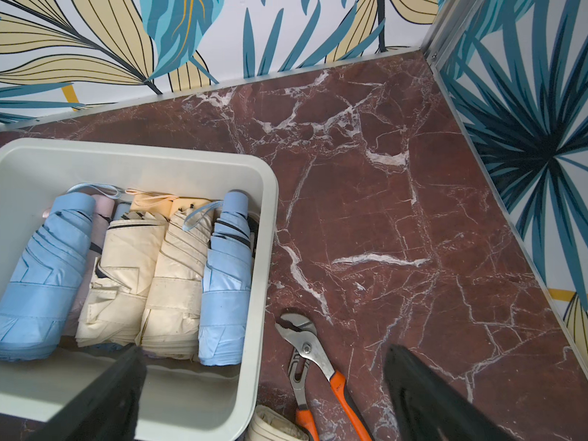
(1) Would the blue umbrella at (23, 329) survive a crop that discards everything to the left of the gripper?
Solution: no
(2) To set a sponge in the same half of the image as the part of the storage box at (197, 401), should the robot put it in the right or left half?
Solution: left
